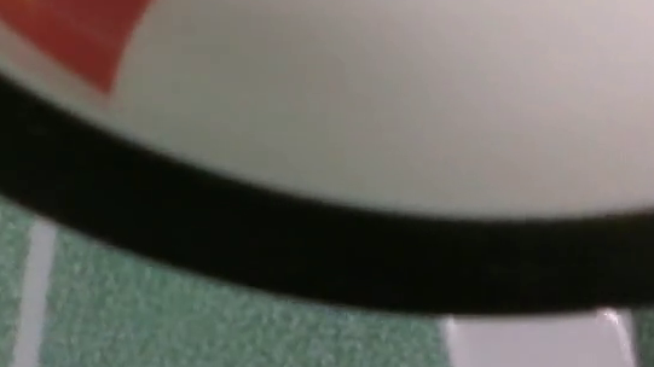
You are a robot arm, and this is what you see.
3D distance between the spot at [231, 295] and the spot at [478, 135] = 0.05 meters
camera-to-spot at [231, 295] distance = 0.11 meters
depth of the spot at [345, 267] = 0.06 meters
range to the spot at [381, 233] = 0.06 meters
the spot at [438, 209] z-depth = 0.06 meters
